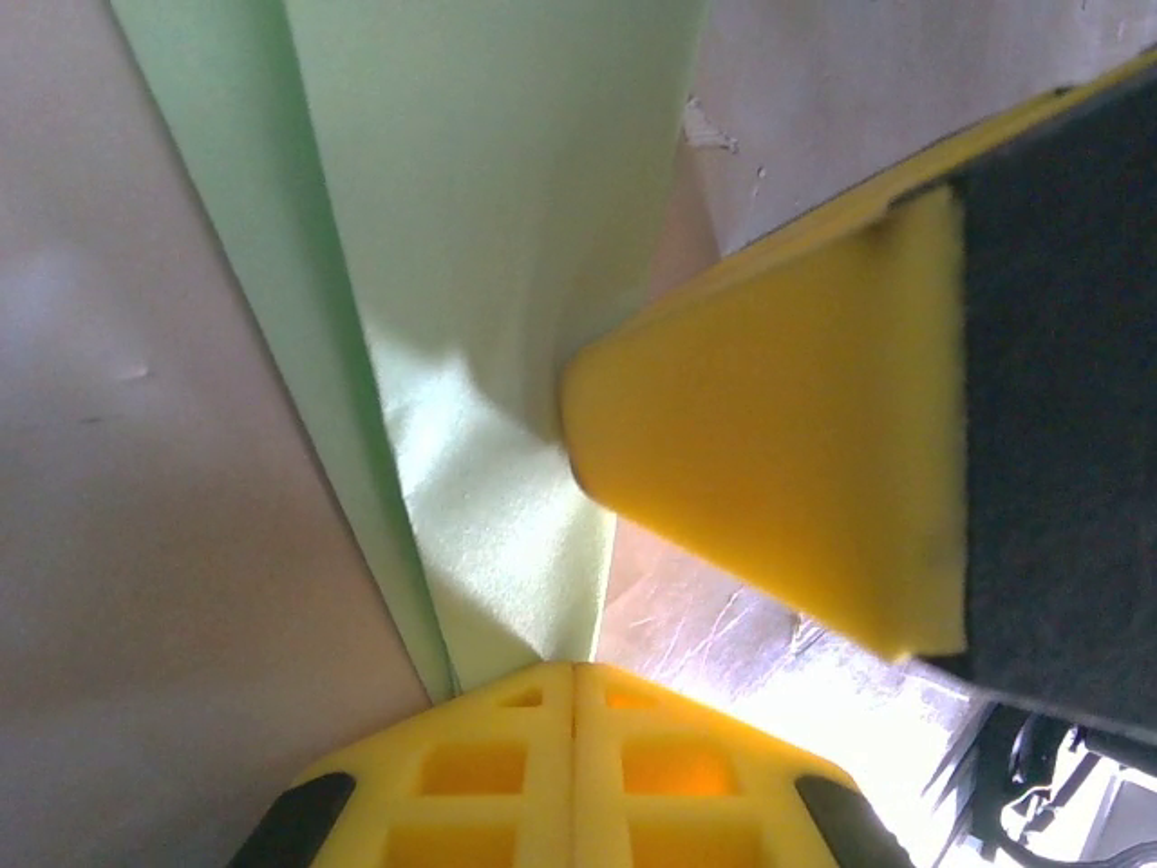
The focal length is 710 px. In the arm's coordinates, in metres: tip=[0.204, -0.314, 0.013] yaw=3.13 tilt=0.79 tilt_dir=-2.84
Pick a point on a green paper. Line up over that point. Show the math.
Green paper: pixel (219, 64)
Going straight down, the gripper lands at: (559, 691)
Gap right in the picture ~ -0.037 m
Gap up in the picture ~ 0.071 m
Picture right, in the arm's axes = (cos(yaw), sin(yaw)) = (cos(3.13), sin(3.13)) = (-1.000, 0.012)
Picture up, in the arm's axes = (-sin(yaw), cos(yaw)) = (-0.012, -1.000)
Move = gap right * picture right + gap up * picture up = -0.037 * (-1.000, 0.012) + 0.071 * (-0.012, -1.000) = (0.036, -0.071) m
Target = tip + move = (0.204, -0.314) + (0.036, -0.071) = (0.240, -0.385) m
Distance to move = sqrt(0.036**2 + (-0.071)**2) = 0.080 m
Lined up before the move (within 0.02 m)? 0.080 >= 0.02, so no
